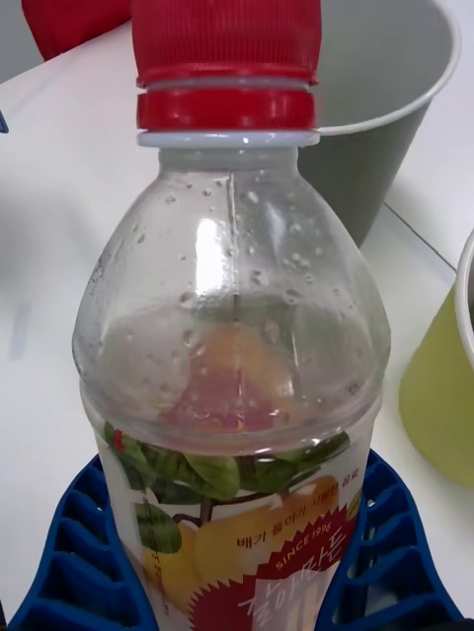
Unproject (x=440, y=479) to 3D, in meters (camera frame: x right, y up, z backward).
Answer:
(0.200, -0.155, -0.369)

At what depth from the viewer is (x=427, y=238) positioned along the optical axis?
48.3cm

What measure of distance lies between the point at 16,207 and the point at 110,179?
145 millimetres

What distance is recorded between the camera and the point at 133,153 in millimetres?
602

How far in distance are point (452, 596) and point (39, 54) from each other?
1061mm

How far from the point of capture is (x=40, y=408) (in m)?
0.437

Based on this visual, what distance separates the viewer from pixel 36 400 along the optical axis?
442mm

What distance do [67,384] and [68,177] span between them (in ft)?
1.089

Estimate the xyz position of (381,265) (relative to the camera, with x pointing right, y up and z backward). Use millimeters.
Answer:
(181, 65, -473)

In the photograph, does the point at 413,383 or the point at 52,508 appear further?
the point at 52,508

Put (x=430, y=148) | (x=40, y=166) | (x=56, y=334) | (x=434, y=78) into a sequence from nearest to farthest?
(x=434, y=78) < (x=56, y=334) < (x=430, y=148) < (x=40, y=166)

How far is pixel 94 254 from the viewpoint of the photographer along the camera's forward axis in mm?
526

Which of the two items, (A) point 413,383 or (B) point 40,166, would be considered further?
(B) point 40,166

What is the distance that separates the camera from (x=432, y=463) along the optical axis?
37.1 centimetres

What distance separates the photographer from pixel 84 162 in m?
0.603

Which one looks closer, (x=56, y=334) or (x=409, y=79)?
(x=409, y=79)

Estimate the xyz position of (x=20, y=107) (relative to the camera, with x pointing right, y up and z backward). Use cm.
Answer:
(-37.3, 37.1, -67.3)

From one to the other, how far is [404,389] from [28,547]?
399 millimetres

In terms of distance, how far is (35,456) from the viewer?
414 mm

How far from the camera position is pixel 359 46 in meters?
0.390

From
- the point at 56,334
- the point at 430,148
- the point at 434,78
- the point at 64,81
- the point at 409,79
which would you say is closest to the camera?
the point at 434,78

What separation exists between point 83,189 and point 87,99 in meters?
0.210

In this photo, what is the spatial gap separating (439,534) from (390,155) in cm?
34.1
